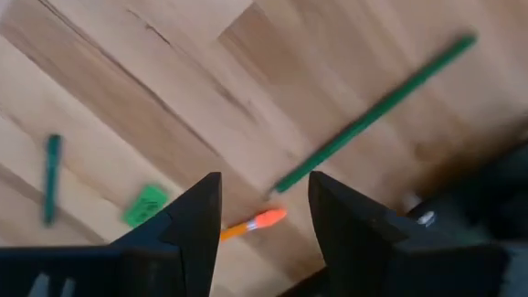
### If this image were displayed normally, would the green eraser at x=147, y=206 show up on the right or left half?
Left.

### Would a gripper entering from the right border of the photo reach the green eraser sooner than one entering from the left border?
No.

